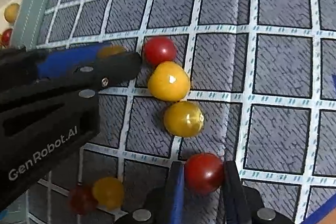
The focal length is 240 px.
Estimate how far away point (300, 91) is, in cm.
12.7
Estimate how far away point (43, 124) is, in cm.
6.6
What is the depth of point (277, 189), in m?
0.124
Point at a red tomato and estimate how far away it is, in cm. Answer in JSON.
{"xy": [203, 172], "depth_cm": 10.8}
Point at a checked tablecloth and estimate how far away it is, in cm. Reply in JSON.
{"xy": [285, 7], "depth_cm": 13.5}
